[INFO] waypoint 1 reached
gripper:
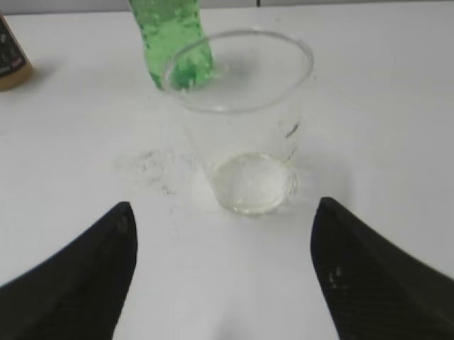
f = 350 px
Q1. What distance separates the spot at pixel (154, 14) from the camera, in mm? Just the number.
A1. 265

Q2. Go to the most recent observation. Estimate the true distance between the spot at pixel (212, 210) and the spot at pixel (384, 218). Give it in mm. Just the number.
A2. 102

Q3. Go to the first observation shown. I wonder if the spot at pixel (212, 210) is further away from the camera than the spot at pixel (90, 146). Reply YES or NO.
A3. NO

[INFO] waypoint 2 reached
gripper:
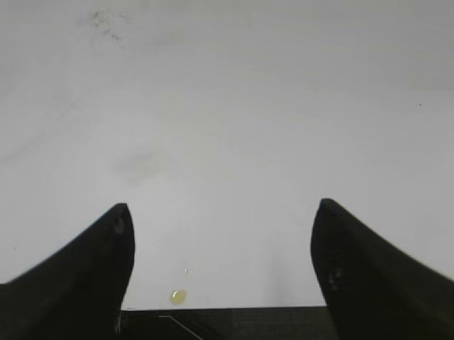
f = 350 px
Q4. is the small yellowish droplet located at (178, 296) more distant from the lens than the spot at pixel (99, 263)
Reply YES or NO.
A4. YES

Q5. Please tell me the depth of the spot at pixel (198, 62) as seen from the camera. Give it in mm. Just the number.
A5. 387

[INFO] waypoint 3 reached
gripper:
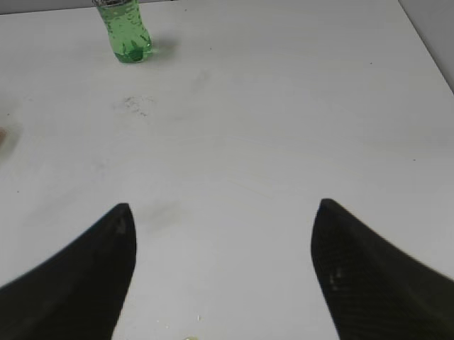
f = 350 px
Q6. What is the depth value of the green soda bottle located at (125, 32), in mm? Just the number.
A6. 500

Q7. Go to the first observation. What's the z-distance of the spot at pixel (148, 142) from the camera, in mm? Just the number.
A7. 271

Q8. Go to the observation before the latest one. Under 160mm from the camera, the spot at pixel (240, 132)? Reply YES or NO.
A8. NO

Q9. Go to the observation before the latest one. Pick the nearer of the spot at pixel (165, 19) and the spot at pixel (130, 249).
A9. spot at pixel (130, 249)

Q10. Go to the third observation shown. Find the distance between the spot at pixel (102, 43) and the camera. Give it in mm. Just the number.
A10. 568

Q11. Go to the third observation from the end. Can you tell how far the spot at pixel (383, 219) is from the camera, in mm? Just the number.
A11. 202

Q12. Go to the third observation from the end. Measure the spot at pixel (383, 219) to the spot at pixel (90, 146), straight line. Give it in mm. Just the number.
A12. 216

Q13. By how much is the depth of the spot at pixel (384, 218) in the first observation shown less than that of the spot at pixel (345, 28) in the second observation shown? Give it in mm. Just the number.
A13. 193

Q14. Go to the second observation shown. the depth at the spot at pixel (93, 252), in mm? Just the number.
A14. 85

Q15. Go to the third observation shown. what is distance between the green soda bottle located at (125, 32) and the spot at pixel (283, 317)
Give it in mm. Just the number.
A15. 421

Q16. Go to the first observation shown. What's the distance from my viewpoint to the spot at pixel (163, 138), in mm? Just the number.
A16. 273

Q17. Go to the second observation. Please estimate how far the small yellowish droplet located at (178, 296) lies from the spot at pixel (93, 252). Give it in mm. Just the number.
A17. 256

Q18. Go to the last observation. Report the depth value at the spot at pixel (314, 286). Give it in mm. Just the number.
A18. 329

